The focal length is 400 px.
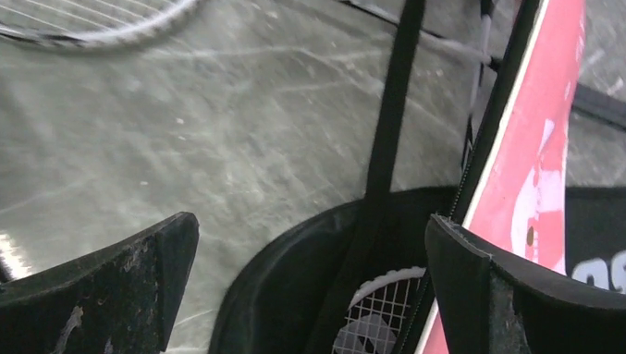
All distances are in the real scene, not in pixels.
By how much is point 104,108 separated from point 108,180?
4.3 centimetres

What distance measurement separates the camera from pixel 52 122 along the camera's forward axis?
23.3 centimetres

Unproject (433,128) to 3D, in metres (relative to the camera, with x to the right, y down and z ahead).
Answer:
(0.098, -0.040, 0.322)

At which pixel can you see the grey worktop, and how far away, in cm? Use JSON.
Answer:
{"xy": [159, 138], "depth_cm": 25.2}

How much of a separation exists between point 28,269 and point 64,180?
51 millimetres

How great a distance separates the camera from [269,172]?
0.895ft

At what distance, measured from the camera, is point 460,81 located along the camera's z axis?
0.34 m

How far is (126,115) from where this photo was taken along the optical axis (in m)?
0.25

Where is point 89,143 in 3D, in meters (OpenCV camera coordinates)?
(-0.131, -0.020, 0.238)

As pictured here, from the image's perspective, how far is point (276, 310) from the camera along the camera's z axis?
0.24 m

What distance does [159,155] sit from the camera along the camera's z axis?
9.87 inches

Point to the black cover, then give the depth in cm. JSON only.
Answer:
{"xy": [251, 323], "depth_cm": 23.6}

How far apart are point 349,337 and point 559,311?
0.22 meters

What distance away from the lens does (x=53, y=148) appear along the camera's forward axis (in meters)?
0.23

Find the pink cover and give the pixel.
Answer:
(538, 165)

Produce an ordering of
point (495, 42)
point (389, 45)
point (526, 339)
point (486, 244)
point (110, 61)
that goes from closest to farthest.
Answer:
point (526, 339)
point (486, 244)
point (110, 61)
point (389, 45)
point (495, 42)

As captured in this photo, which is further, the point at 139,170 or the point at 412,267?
the point at 412,267

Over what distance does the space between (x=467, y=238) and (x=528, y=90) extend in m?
0.12

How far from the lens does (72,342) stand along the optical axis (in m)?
0.08

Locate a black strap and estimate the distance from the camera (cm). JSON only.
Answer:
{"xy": [395, 110], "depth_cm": 31.2}

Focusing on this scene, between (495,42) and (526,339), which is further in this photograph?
(495,42)
